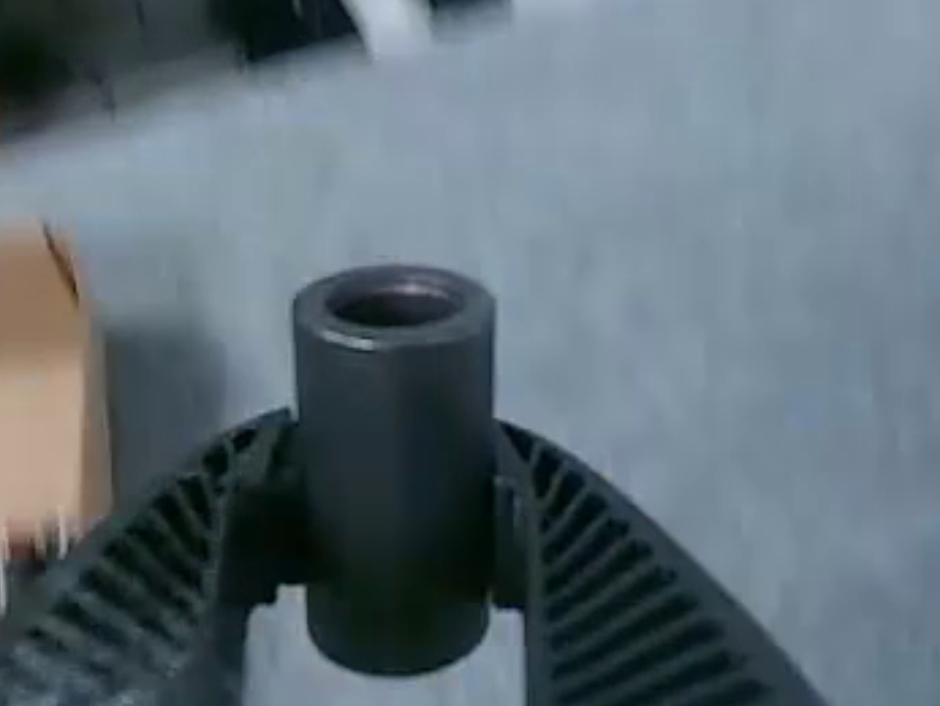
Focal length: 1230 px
Do you know how wide the black sleeve at pixel (395, 392) is in centimeters? Answer: Close to 1.9 cm.
So how long's the black sleeve at pixel (395, 392) in centimeters? Answer: It measures roughly 4.2 cm.
Camera-to-black sleeve at pixel (395, 392) range in centimeters? Answer: It's roughly 11.7 cm from the lens.
